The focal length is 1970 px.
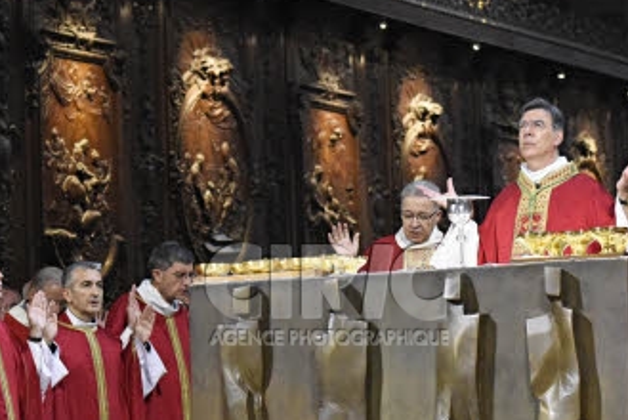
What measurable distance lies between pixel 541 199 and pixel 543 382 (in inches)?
62.4

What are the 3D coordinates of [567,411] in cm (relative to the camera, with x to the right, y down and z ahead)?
(83, 66, 645)

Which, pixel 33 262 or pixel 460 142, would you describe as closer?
pixel 33 262

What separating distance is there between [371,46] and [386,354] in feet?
30.8

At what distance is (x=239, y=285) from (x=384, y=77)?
9.24 meters

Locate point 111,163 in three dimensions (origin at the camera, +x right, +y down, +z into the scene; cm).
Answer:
(-132, -30, 1287)

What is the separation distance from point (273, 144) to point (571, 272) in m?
8.16

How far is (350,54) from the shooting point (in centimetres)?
1573

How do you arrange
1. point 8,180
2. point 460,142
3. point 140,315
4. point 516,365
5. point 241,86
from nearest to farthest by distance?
point 516,365, point 140,315, point 8,180, point 241,86, point 460,142

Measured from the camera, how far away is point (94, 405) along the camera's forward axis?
30.4 ft

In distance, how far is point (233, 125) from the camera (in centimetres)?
1418

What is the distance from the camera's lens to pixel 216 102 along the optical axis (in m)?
14.0

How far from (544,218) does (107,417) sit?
2.53m

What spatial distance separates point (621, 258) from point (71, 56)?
6.76m

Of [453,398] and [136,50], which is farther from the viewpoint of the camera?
[136,50]

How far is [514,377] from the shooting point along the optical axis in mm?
6615

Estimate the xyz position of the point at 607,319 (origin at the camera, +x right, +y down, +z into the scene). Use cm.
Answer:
(97, 36, 648)

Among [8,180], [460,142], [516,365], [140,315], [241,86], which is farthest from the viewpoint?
[460,142]

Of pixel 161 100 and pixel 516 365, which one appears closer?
pixel 516 365

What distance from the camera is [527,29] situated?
17699 mm

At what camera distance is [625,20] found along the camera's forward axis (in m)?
22.0

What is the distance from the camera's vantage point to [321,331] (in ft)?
22.7

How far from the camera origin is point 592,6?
22256 mm
